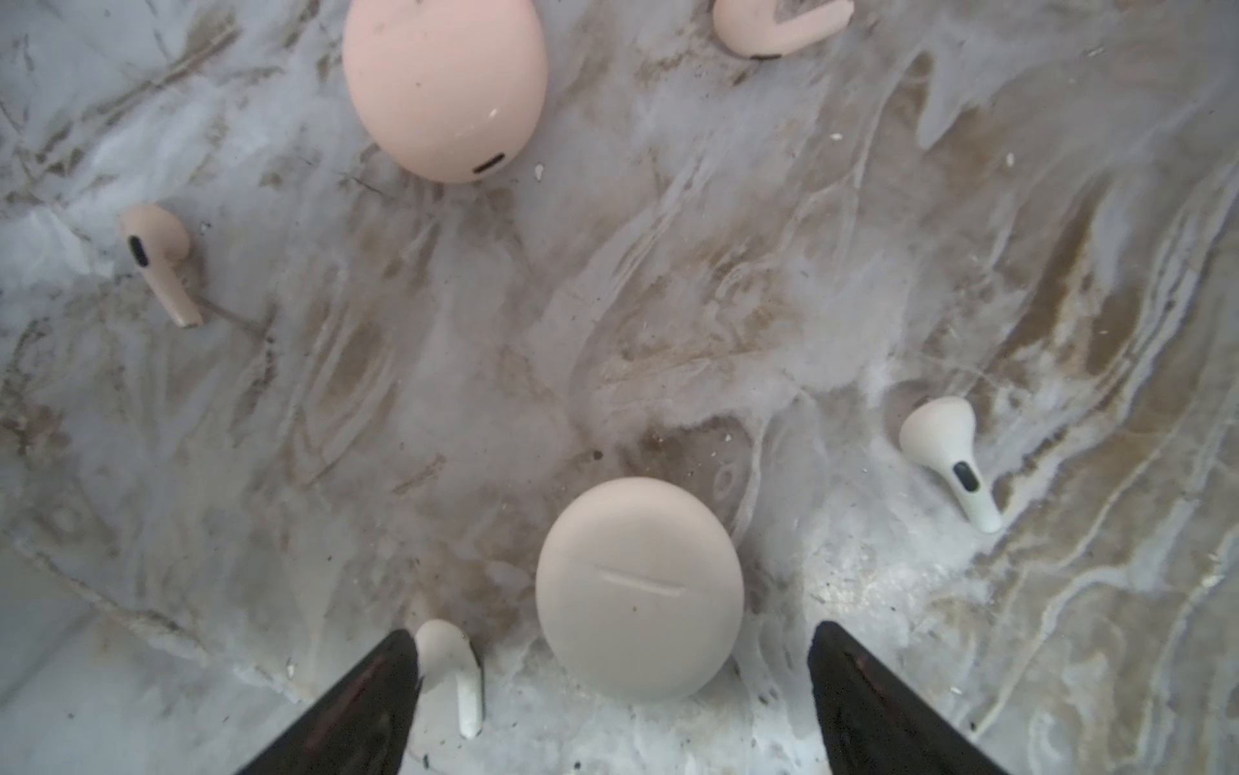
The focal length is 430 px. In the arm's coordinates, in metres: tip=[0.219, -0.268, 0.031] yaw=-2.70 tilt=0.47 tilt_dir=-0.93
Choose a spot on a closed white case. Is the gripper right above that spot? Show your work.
Closed white case: pixel (641, 589)
Going straight down, the gripper lands at: (609, 648)
Offset right in the image ~ 0.007 m
Offset up in the image ~ 0.013 m
Image right, in the arm's axes = (cos(yaw), sin(yaw)) = (cos(-2.70), sin(-2.70)) = (-0.904, -0.427)
Image up, in the arm's axes = (-sin(yaw), cos(yaw)) = (0.427, -0.904)
Move = offset right * image right + offset up * image up = 0.007 * (-0.904, -0.427) + 0.013 * (0.427, -0.904) = (-0.001, -0.015) m
Target = tip + move = (0.219, -0.268) + (-0.001, -0.015) = (0.218, -0.283) m
Distance to move = sqrt((-0.001)**2 + (-0.015)**2) = 0.015 m
Lined up (within 0.02 m)? 0.015 < 0.02, so yes
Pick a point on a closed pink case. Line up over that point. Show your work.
Closed pink case: pixel (446, 88)
Going straight down, the gripper lands at: (609, 648)
Offset right in the image ~ -0.037 m
Offset up in the image ~ 0.120 m
Image right, in the arm's axes = (cos(yaw), sin(yaw)) = (cos(-2.70), sin(-2.70)) = (-0.904, -0.427)
Image up, in the arm's axes = (-sin(yaw), cos(yaw)) = (0.427, -0.904)
Move = offset right * image right + offset up * image up = -0.037 * (-0.904, -0.427) + 0.120 * (0.427, -0.904) = (0.085, -0.093) m
Target = tip + move = (0.219, -0.268) + (0.085, -0.093) = (0.304, -0.361) m
Distance to move = sqrt(0.085**2 + (-0.093)**2) = 0.126 m
Lined up before the move (within 0.02 m)? 0.126 >= 0.02, so no
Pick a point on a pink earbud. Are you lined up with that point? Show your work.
Pink earbud: pixel (157, 256)
Going straight down, the gripper lands at: (609, 648)
Offset right in the image ~ -0.126 m
Offset up in the image ~ 0.092 m
Image right, in the arm's axes = (cos(yaw), sin(yaw)) = (cos(-2.70), sin(-2.70)) = (-0.904, -0.427)
Image up, in the arm's axes = (-sin(yaw), cos(yaw)) = (0.427, -0.904)
Move = offset right * image right + offset up * image up = -0.126 * (-0.904, -0.427) + 0.092 * (0.427, -0.904) = (0.153, -0.029) m
Target = tip + move = (0.219, -0.268) + (0.153, -0.029) = (0.372, -0.297) m
Distance to move = sqrt(0.153**2 + (-0.029)**2) = 0.156 m
Lined up (within 0.02 m)? 0.156 >= 0.02, so no
